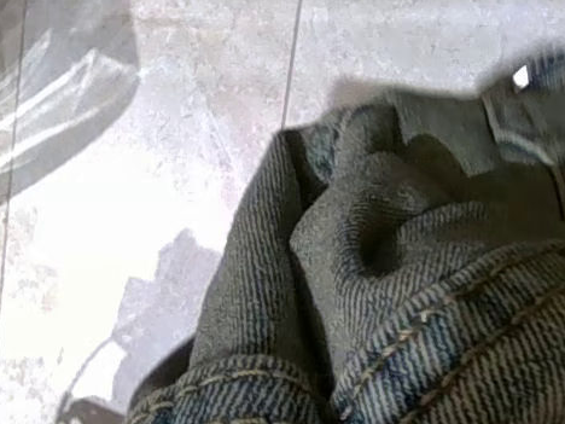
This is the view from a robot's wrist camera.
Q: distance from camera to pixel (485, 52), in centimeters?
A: About 69.8 cm.
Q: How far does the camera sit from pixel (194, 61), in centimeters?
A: About 81.1 cm.
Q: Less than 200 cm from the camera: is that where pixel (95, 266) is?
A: Yes.
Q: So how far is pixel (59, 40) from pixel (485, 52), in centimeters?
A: About 46.4 cm.
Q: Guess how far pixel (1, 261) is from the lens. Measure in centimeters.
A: About 90.9 cm.
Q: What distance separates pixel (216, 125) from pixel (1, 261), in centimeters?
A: About 32.2 cm.
